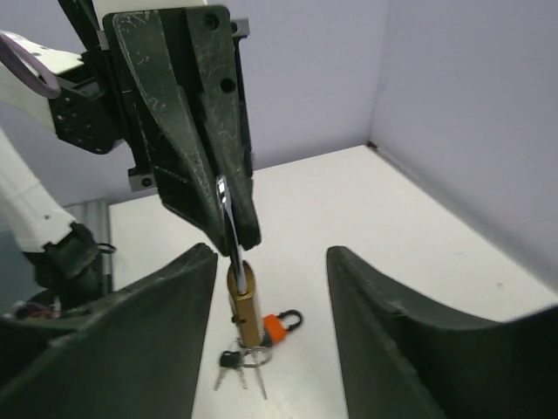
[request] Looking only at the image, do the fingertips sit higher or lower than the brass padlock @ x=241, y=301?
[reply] Higher
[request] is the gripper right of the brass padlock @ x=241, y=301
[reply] Yep
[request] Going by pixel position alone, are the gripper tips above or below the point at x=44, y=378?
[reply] Above
